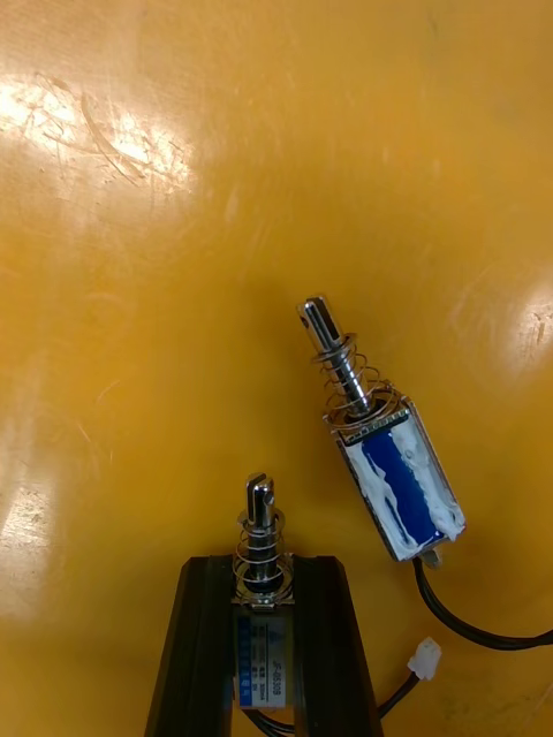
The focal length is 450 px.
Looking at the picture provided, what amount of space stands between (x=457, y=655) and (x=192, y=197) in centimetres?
13.1

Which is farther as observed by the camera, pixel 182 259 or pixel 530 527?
pixel 530 527

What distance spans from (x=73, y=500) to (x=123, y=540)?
15mm

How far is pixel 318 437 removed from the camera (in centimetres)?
9.7

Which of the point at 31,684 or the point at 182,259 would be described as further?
the point at 31,684

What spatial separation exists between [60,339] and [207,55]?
0.057m

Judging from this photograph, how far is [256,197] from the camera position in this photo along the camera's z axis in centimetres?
8.3

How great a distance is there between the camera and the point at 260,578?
91 mm

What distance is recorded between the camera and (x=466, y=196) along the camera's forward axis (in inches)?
3.38

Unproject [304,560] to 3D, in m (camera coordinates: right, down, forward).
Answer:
(0.008, 0.043, 0.096)

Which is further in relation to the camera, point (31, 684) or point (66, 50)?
point (31, 684)

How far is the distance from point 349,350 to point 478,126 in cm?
4.8

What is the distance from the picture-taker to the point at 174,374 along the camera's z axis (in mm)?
91

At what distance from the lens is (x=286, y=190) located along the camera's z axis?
8.3cm

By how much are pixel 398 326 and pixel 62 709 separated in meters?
0.125

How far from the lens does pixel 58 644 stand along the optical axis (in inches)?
4.22

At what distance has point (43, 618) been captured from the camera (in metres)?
0.105

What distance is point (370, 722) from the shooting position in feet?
0.212

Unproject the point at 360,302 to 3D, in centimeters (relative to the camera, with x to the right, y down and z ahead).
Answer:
(1.9, -1.1, 9.0)

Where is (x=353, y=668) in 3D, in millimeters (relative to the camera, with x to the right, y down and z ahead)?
(14, 50, 73)
